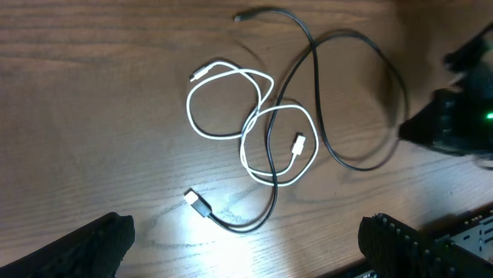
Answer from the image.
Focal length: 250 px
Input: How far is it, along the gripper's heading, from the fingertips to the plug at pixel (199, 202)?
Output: 7.3 inches
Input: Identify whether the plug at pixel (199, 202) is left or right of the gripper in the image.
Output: left
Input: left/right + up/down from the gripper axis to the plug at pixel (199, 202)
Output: left 2.5 inches; down 5.7 inches
